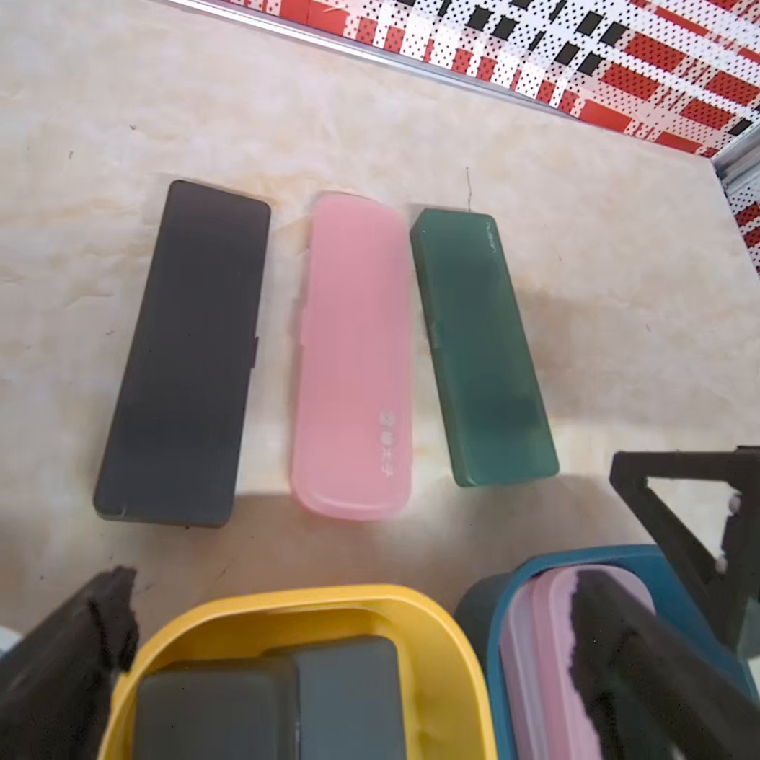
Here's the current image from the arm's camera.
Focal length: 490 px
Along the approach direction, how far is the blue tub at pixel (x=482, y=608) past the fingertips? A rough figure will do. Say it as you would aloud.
One hundred one millimetres.
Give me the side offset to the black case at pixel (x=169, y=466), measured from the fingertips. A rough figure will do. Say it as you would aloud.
Ninety-one millimetres left.
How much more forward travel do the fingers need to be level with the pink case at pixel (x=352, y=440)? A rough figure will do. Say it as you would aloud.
One hundred seventy-one millimetres.
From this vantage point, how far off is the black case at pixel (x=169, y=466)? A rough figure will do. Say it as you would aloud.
Two hundred forty-nine millimetres.
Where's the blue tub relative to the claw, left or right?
Right.
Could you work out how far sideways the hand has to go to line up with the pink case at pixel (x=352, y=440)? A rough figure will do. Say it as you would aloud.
Three millimetres right.
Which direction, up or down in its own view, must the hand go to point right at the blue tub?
Down.
